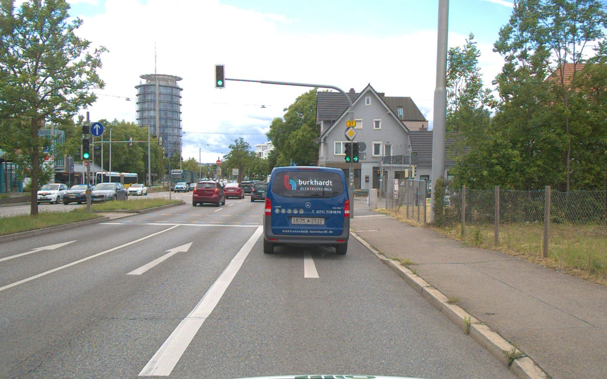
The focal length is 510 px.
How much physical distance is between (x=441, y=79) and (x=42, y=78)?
1319 cm

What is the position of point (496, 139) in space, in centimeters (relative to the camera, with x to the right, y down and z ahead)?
(579, -138, 1574)

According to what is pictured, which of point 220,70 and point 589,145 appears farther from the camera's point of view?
point 220,70

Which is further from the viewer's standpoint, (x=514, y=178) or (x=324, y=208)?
(x=514, y=178)

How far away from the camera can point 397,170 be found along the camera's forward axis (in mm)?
54234

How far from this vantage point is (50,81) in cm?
1513

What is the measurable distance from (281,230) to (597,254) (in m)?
5.69

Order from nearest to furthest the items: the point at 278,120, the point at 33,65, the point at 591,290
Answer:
the point at 591,290, the point at 33,65, the point at 278,120

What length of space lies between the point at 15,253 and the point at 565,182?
15.0m

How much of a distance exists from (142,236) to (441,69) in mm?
10265

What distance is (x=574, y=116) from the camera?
15.5m

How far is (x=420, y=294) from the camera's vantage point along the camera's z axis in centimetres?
734

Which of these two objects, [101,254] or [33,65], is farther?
[33,65]

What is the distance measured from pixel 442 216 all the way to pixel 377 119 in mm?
43488

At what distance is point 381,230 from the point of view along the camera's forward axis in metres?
16.6

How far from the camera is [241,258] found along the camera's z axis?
1043 cm

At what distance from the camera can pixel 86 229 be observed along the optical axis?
53.4 feet

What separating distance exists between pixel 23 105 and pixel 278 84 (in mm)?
10784

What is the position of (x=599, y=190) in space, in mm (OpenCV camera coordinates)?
(8721, 112, 15306)

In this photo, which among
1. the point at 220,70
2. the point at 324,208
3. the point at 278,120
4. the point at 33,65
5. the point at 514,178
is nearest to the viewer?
the point at 324,208

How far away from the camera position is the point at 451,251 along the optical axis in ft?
35.6

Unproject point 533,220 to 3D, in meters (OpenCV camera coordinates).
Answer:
(6.91, 0.99, 15.65)

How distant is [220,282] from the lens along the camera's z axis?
7919 mm
